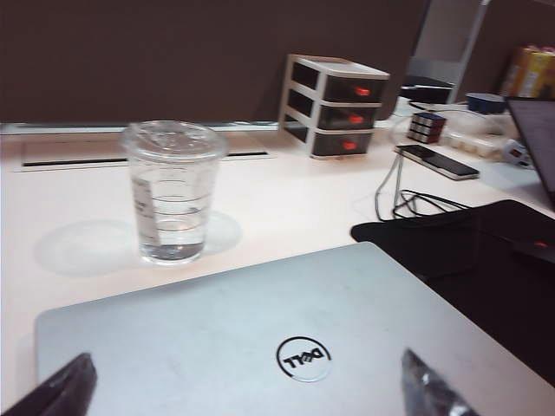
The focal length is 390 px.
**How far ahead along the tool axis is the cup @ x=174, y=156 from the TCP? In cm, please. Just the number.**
23.8

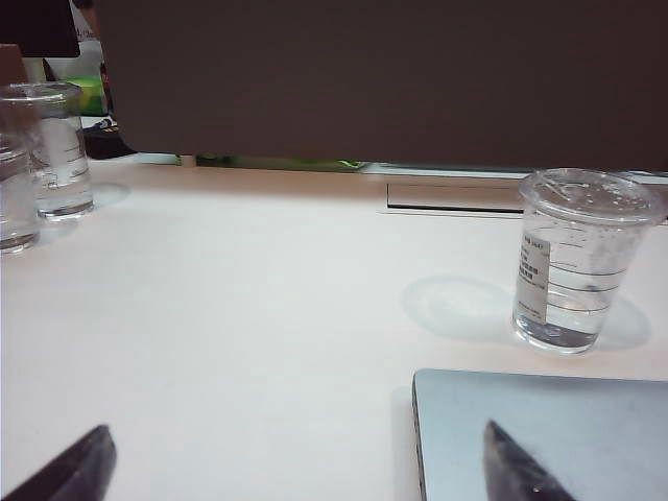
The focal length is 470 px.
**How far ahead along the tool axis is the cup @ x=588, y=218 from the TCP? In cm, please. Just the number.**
21.3

